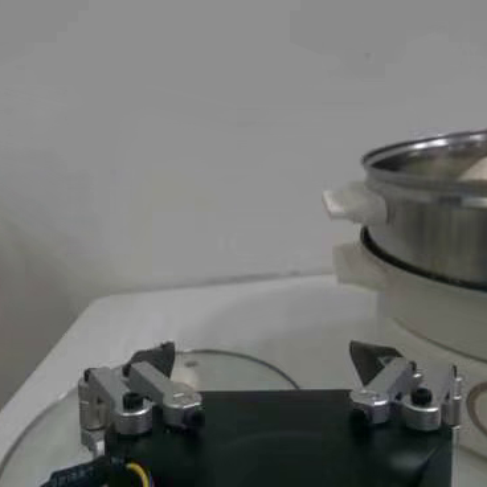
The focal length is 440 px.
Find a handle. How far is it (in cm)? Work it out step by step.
Pixel: (356, 205)
Edge pixels: (324, 203), (385, 203)
Apparent size = 385 − 324 = 61 px
Physical size ≈ 4.8 cm
Distance from the camera = focal length × physical size ÷ apparent size = 440 × 4.8 ÷ 61 = 34.6 cm
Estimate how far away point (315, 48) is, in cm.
61.4
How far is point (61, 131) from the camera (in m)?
0.671
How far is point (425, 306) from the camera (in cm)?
31.6
